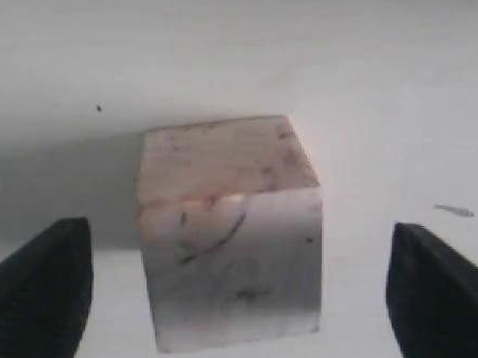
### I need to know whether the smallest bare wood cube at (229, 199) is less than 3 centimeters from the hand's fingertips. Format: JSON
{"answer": true}

